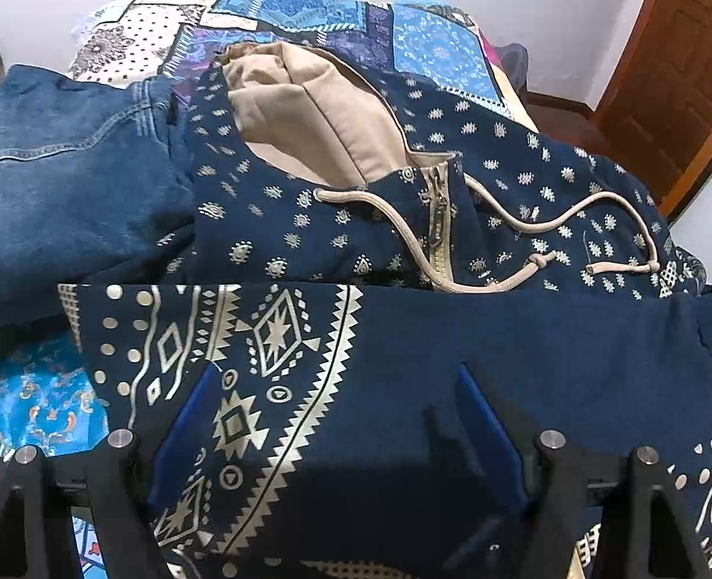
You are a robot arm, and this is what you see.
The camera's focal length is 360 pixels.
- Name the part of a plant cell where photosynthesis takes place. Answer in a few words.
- the chloroplast
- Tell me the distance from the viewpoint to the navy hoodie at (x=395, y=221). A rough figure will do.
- Around 187 mm
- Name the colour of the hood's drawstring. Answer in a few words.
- beige
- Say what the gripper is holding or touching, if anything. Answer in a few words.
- nothing clearly held; open over dark patterned fabric
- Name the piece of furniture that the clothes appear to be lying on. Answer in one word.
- bed
